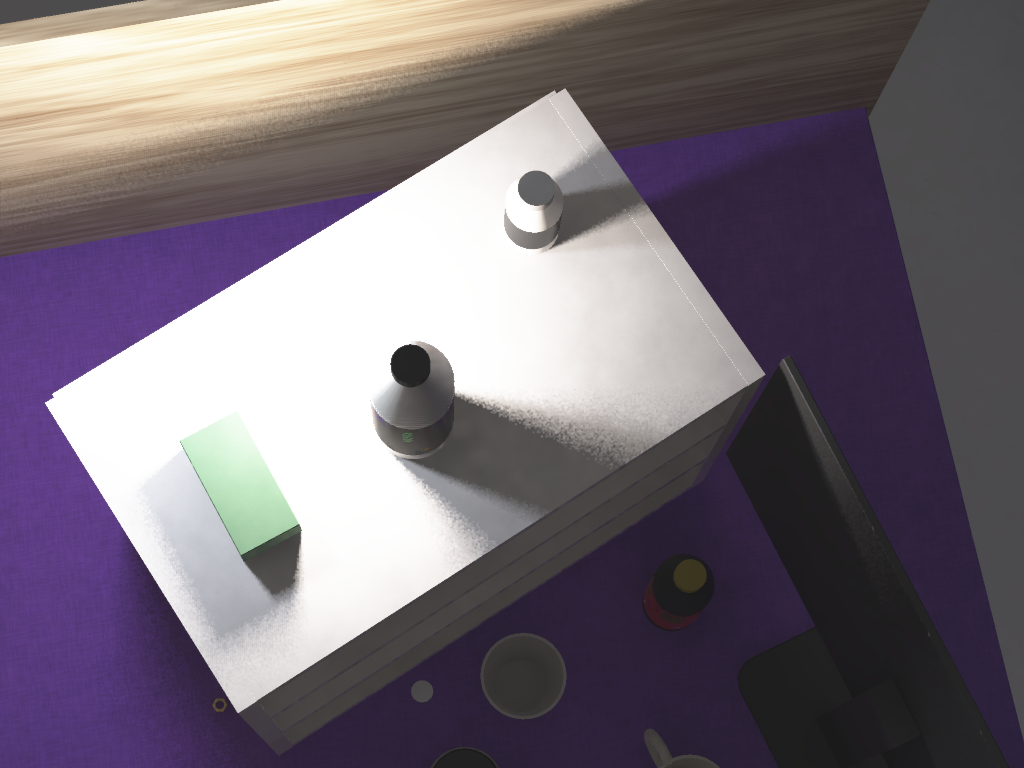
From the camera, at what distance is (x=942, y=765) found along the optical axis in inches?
73.82

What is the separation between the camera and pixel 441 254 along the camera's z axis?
1813 millimetres

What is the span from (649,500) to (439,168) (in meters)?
0.519

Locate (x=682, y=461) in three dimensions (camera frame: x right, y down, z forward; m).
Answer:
(0.164, 0.074, 2.068)

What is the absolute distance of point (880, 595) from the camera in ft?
5.977

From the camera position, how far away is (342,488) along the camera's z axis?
176.2 centimetres

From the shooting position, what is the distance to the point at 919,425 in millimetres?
2249

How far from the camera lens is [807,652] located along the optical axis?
2177mm

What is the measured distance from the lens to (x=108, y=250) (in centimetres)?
226.7

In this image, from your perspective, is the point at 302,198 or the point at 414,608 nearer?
the point at 414,608

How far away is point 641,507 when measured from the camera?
2.201m

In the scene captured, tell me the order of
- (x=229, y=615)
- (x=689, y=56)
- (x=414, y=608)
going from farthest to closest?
(x=689, y=56) > (x=414, y=608) > (x=229, y=615)

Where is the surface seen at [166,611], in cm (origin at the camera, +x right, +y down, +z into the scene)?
(-34.9, 23.0, 217.7)

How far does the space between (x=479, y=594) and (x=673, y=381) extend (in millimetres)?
352

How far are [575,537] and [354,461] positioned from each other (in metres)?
0.347

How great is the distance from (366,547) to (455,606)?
29.4 cm

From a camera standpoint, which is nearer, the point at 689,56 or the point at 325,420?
the point at 325,420
